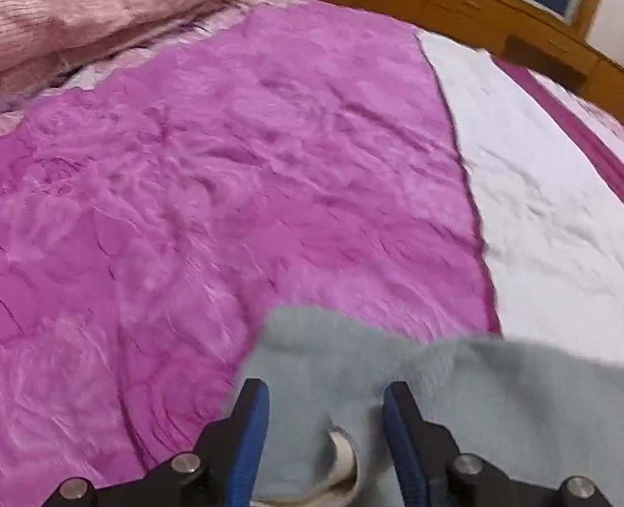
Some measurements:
Comparing the spot at pixel (x=616, y=442) and the spot at pixel (x=485, y=262), the more distant object is the spot at pixel (x=485, y=262).
Looking through the camera, the spot at pixel (x=128, y=441) is about 11 cm away.
The range from the camera to the spot at pixel (x=460, y=501) is 6 cm.
The camera's distance to the spot at pixel (x=561, y=272) comes out to 25 cm.
